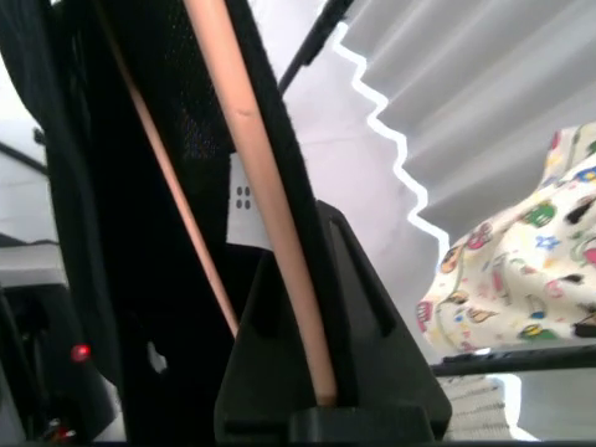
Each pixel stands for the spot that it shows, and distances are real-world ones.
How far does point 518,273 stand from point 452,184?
0.857m

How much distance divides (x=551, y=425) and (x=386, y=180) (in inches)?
36.40

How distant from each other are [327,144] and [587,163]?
923 mm

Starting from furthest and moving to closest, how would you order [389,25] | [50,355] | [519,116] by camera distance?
[389,25]
[519,116]
[50,355]

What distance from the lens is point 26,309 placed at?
0.681 meters

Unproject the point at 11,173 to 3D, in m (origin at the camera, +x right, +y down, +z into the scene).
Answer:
(-0.722, -0.127, 0.941)

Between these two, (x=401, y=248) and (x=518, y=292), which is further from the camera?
(x=401, y=248)

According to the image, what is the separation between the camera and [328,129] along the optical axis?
145.1cm

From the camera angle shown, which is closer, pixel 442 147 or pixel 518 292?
pixel 518 292

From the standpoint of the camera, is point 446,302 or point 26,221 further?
point 26,221

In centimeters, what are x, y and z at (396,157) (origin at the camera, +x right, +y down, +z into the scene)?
(36.5, -25.2, 152.4)

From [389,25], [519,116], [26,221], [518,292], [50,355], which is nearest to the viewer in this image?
[518,292]

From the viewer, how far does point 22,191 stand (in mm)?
939

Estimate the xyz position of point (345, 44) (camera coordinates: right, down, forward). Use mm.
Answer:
(181, -701, 1556)

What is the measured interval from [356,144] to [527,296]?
3.436ft

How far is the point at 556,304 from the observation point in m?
0.467

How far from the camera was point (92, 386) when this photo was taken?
0.674m

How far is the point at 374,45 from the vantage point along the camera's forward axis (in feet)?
4.774

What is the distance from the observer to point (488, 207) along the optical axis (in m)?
1.257

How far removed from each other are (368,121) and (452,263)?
3.229 feet

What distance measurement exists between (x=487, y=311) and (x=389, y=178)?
99.2 cm

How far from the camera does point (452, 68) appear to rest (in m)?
1.247

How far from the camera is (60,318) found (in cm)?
69.0
